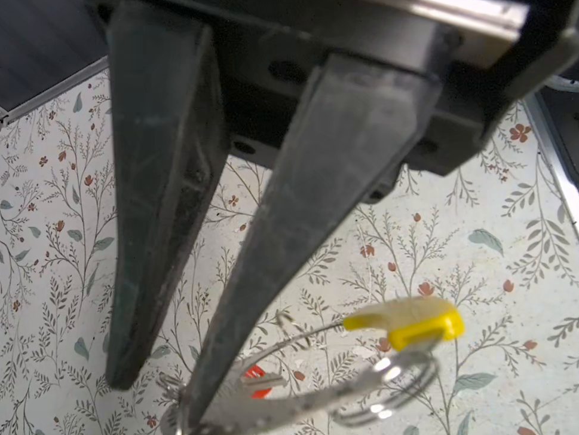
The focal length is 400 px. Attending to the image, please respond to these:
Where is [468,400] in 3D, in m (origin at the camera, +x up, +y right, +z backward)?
(-0.138, 0.137, -0.357)

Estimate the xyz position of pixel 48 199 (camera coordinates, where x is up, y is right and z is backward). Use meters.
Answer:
(0.028, -0.357, -0.540)

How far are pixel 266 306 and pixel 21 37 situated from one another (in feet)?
2.29

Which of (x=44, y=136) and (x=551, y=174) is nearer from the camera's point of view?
(x=551, y=174)

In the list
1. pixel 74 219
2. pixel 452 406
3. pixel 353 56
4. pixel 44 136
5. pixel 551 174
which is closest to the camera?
pixel 353 56

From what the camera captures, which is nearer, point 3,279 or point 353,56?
point 353,56

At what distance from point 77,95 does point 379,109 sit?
630mm

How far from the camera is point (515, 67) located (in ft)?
0.31

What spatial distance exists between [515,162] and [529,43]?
34.5cm

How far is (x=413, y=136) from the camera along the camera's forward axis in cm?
8.3

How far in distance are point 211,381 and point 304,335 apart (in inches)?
12.10

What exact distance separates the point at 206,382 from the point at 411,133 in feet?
0.20

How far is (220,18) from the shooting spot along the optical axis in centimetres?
8.0

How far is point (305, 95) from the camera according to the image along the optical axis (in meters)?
0.08

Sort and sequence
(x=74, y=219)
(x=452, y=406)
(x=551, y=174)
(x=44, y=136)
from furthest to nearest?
(x=44, y=136) > (x=74, y=219) > (x=551, y=174) > (x=452, y=406)

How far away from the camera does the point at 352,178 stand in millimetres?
82

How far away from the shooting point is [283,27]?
79 mm

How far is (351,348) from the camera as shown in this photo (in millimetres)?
388

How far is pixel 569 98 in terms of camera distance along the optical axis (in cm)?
40.6

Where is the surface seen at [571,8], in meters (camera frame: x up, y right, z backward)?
(0.032, 0.046, -0.088)

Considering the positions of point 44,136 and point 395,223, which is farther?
point 44,136

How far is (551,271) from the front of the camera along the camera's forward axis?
0.38m

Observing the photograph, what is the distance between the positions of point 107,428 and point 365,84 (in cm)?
47.0
